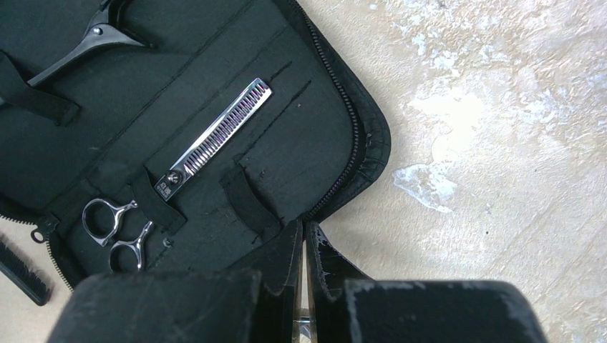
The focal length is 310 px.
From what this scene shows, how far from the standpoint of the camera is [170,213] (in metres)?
0.178

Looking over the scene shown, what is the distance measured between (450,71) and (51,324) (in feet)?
1.013

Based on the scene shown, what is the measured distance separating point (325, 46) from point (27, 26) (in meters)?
0.169

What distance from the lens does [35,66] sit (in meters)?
0.174

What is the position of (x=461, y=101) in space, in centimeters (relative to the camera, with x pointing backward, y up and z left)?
(-14.6, 3.5, -7.2)

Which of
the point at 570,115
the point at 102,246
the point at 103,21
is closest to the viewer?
the point at 570,115

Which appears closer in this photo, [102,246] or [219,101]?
[219,101]

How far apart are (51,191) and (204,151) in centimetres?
10.8

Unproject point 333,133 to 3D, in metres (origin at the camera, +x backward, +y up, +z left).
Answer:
(-0.156, 0.021, -0.012)

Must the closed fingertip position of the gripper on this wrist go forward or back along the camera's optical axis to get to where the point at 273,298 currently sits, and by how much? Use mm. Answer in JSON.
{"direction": "back", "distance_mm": 106}

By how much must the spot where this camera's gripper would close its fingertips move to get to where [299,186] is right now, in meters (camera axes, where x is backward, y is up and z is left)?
(-0.015, 0.020, 0.003)

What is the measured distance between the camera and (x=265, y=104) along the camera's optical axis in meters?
0.160

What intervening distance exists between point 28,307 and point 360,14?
0.298m

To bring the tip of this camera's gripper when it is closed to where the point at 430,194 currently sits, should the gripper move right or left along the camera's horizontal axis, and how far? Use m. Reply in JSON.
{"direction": "right", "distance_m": 0.063}

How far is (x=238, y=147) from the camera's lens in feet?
0.545

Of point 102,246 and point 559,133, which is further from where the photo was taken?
point 102,246

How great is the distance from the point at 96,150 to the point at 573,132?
0.816 ft

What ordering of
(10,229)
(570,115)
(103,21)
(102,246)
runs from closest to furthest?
(570,115)
(103,21)
(102,246)
(10,229)

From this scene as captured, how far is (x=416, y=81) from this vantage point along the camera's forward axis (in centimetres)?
14.8

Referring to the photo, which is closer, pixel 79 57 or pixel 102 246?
pixel 79 57

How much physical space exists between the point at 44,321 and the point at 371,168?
259 mm

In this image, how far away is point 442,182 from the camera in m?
0.154

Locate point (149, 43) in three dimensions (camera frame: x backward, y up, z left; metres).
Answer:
(-0.163, 0.070, 0.085)

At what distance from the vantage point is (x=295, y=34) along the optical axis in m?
0.153

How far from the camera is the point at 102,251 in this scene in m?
0.192

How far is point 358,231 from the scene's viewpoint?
16.7cm

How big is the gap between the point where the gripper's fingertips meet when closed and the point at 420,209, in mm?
60
